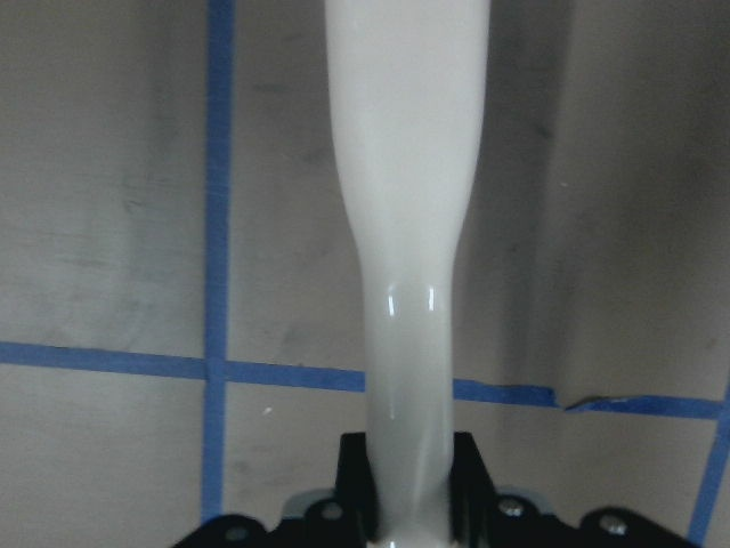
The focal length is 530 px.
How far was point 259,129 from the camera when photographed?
0.210m

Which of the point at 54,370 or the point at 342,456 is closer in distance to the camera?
the point at 342,456

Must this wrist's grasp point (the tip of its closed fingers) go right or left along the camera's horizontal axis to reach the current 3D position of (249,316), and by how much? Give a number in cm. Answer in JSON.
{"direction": "left", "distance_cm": 6.4}

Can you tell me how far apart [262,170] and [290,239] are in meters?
0.030

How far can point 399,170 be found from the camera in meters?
0.138

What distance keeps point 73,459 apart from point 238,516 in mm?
178

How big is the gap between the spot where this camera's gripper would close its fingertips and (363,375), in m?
0.079

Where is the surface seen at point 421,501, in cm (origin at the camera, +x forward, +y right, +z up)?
(14.0, 1.3, -6.1)

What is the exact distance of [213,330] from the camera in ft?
0.751

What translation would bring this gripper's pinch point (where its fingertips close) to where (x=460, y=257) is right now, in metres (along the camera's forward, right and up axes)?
(0.065, 0.027, 0.066)

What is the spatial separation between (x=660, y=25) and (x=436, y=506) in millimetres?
197

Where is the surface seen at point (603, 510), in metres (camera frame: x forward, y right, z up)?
(0.109, 0.048, -0.050)

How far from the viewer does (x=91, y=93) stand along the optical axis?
205mm

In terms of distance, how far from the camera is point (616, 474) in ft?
0.827

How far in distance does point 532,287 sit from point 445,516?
0.117 m

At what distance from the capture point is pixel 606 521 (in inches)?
4.14

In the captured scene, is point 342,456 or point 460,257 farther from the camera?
point 460,257

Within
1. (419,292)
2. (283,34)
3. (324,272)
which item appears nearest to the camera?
(419,292)

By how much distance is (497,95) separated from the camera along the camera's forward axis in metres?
0.210

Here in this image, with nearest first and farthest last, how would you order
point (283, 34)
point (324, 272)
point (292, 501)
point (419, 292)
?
1. point (292, 501)
2. point (419, 292)
3. point (283, 34)
4. point (324, 272)

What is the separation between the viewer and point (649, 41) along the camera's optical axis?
0.681 feet

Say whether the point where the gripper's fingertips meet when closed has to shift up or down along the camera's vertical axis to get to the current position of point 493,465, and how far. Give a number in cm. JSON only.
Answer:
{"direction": "down", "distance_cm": 3.2}

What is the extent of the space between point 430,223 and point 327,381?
0.120 metres

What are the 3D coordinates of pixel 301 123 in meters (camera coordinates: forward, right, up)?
(0.210, -0.028, 0.058)

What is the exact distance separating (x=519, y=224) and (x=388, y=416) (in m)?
0.116

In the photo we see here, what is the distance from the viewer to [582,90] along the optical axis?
0.211 metres

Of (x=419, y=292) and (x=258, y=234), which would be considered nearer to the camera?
(x=419, y=292)
